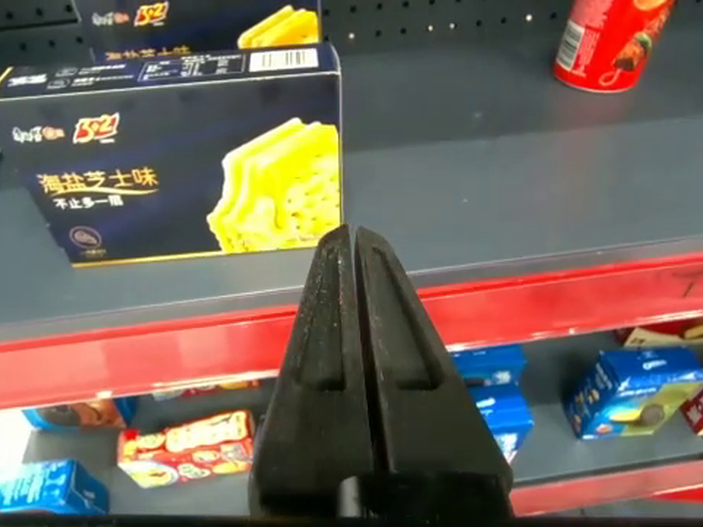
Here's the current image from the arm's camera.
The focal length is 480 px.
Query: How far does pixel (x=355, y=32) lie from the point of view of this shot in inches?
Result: 17.5 inches
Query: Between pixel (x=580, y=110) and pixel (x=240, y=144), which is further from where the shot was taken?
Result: pixel (x=580, y=110)
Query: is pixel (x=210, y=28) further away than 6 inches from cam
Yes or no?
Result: yes
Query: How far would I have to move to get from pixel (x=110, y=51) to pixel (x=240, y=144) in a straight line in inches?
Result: 6.6 inches
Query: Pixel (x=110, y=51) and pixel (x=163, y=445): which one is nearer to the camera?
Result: pixel (x=110, y=51)
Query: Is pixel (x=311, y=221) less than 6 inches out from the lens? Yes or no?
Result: no
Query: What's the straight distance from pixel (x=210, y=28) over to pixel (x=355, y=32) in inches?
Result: 6.8 inches
